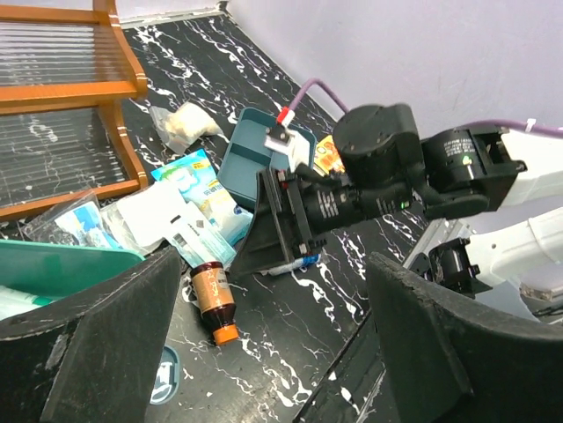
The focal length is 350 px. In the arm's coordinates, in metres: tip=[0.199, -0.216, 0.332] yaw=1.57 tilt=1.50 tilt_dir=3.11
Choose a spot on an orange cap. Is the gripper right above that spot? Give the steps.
Orange cap: pixel (227, 334)
Spot straight below the gripper: (174, 360)
Gap right in the picture ≈ 0.067 m
Gap up in the picture ≈ 0.051 m
Picture right, in the arm's axes = (cos(yaw), sin(yaw)) = (cos(1.57), sin(1.57)) = (0.001, 1.000)
Picture up, in the arm's axes = (-sin(yaw), cos(yaw)) = (-1.000, 0.001)
Move = gap right * picture right + gap up * picture up = 0.067 * (0.001, 1.000) + 0.051 * (-1.000, 0.001) = (-0.051, 0.067) m
Target = tip + move = (0.199, -0.216) + (-0.051, 0.067) = (0.148, -0.149) m
Length of the move = sqrt((-0.051)^2 + 0.067^2) = 0.084 m
Lined up (within 0.02 m)? 0.084 >= 0.02, so no
